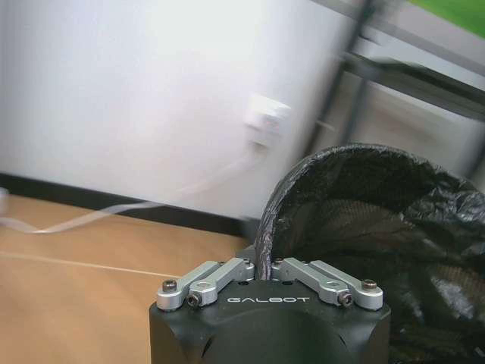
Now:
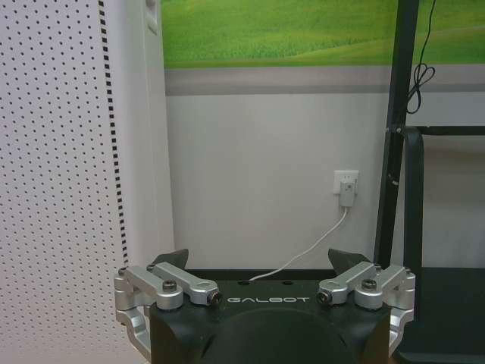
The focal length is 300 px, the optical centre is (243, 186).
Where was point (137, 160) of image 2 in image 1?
out of view
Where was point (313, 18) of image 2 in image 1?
out of view
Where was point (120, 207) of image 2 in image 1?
out of view
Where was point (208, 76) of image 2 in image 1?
out of view
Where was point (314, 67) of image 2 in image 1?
out of view
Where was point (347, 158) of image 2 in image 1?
[281, 87]
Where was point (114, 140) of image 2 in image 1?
out of view
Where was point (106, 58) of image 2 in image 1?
out of view
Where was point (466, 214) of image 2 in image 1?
hidden
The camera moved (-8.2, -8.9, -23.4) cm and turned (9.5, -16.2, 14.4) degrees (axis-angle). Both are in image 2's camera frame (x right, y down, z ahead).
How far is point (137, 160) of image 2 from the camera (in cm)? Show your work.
In image 1: out of view, so can't triangulate
Depth ≈ 57.8 cm
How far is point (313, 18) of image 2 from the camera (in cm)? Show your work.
In image 1: out of view, so can't triangulate
Depth ≈ 93.1 cm
